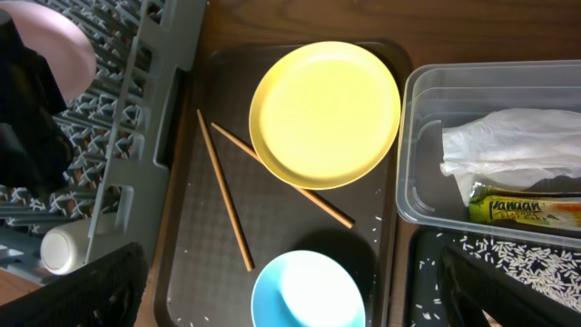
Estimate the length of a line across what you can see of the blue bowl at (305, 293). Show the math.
Physical size ≈ 11.2 cm
Opposite edges: (253, 288), (358, 288)
Size in the image = 358 − 253 = 105 px
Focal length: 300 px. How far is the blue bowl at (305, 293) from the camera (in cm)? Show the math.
Distance = focal length × physical size ÷ size in the image = 300 × 11.2 ÷ 105 = 32.0 cm
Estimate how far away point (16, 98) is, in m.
0.20
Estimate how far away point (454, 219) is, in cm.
30.2
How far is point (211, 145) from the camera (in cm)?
41.9
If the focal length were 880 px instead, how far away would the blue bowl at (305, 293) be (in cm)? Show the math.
Distance = focal length × physical size ÷ size in the image = 880 × 11.2 ÷ 105 = 93.9 cm
